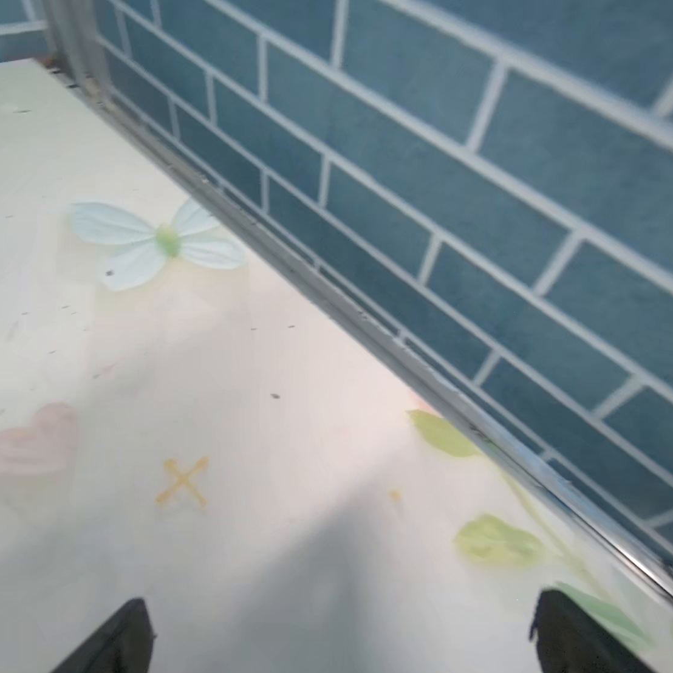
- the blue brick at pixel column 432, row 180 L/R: Right
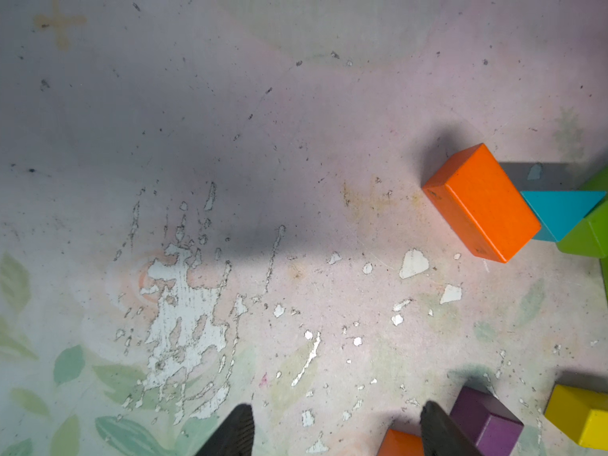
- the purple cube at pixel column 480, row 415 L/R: Right
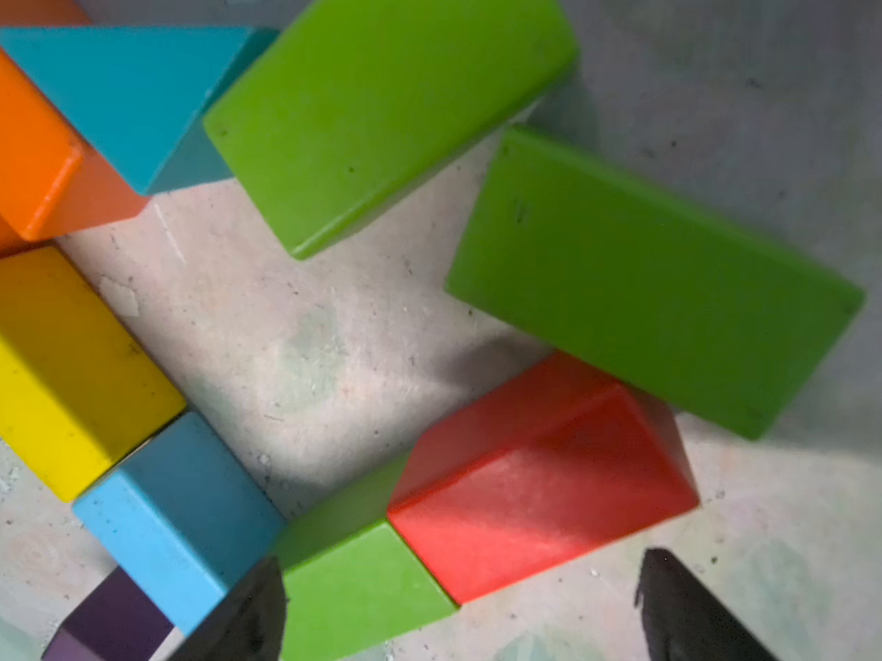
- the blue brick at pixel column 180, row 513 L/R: Left
